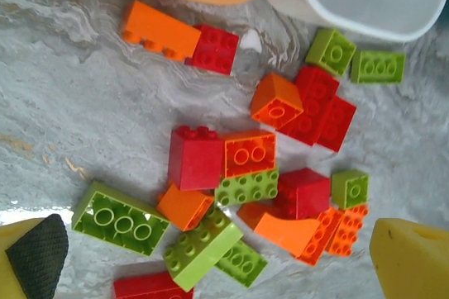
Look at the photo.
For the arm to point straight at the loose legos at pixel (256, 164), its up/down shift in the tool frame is 8.4 cm down.
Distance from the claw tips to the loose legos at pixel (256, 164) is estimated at 18.4 cm.
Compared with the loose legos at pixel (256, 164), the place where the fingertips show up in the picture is lower.
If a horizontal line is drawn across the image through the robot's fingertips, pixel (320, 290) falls below it.
